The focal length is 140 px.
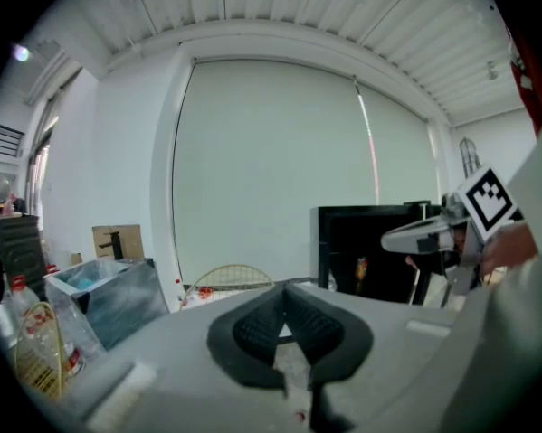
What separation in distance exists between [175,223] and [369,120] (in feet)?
6.50

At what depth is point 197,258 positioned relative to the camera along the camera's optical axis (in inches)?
36.88

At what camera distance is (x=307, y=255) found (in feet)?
3.37

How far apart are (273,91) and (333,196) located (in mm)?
1015

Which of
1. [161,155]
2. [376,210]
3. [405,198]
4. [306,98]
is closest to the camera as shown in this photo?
[376,210]

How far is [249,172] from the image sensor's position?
37.01 inches

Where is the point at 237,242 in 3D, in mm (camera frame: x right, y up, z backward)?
(-242, -189, -966)

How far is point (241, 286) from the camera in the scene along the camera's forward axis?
3.315 ft

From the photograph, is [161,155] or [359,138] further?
[359,138]

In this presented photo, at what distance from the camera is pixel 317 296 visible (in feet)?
0.26

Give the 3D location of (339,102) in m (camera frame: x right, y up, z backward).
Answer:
(0.632, 1.081, -0.970)

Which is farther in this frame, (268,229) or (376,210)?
(268,229)

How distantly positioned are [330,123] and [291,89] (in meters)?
0.45

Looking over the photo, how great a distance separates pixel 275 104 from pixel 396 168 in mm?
1359

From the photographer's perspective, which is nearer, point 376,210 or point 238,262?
point 376,210

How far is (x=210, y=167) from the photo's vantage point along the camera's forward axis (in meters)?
0.91

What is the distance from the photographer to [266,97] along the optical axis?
905 millimetres

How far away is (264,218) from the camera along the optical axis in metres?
0.98

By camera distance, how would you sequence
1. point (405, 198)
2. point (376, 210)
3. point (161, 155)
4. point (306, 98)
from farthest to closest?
point (405, 198) > point (306, 98) > point (161, 155) > point (376, 210)

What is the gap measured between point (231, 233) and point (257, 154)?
23.75 inches

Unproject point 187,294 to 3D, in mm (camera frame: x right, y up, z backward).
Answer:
(-638, -588, -876)

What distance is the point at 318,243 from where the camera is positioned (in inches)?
15.33

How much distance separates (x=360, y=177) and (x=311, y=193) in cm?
50.1
